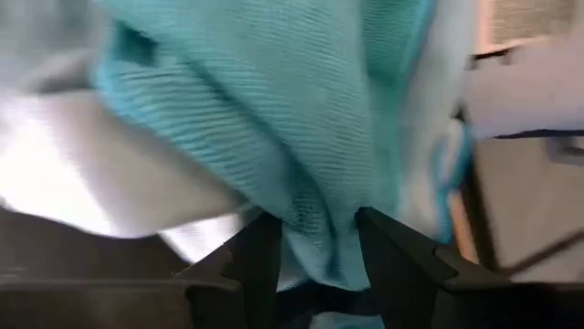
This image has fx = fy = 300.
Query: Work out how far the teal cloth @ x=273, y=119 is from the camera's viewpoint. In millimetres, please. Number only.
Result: 88
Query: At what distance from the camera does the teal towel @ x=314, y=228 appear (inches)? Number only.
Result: 4.1
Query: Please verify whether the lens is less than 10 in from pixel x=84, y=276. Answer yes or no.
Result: Yes
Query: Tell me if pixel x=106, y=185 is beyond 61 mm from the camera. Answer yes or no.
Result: Yes
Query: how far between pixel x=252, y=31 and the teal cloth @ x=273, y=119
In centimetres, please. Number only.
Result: 2.6
